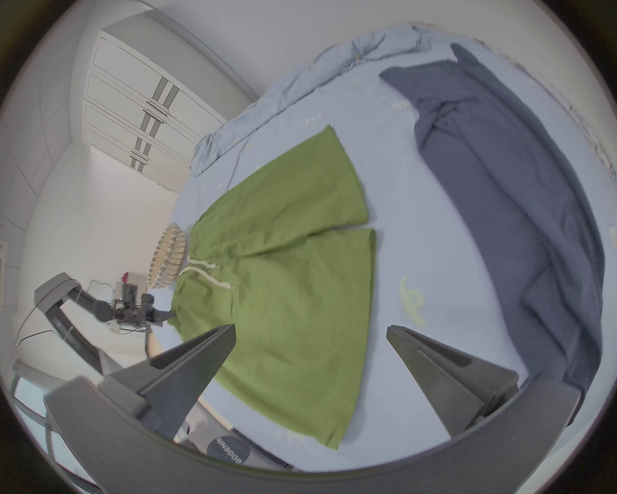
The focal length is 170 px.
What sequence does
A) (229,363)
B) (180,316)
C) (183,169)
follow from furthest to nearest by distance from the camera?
1. (183,169)
2. (180,316)
3. (229,363)

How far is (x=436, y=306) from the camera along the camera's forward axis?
126 millimetres

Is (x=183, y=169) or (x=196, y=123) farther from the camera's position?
(x=183, y=169)

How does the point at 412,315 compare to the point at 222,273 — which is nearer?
the point at 412,315

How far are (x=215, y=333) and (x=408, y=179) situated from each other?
24.6 centimetres

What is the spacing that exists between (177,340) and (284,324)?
0.43 meters

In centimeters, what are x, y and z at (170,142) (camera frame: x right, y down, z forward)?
(-132.5, -99.8, 113.8)

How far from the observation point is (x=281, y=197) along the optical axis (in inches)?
11.42

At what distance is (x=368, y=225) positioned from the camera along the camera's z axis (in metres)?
0.19

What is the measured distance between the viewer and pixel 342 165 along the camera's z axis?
247 millimetres

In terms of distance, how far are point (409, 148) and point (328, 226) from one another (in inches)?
6.61

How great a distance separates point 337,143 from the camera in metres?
0.28

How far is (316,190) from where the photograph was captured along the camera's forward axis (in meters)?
0.25

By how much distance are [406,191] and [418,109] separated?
0.17 m

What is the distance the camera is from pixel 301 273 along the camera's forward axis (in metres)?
0.22

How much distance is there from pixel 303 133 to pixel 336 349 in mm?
436

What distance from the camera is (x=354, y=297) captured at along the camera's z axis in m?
0.17

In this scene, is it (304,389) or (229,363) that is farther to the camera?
(229,363)

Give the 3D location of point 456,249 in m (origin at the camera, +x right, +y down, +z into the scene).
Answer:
(0.146, 0.003, 0.131)

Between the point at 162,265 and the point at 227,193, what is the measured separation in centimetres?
32.5

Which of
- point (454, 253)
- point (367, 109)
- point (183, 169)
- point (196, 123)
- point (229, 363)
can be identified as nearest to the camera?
point (454, 253)

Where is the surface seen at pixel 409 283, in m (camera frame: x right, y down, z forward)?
(0.101, 0.037, 0.148)

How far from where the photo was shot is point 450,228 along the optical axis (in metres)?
0.14
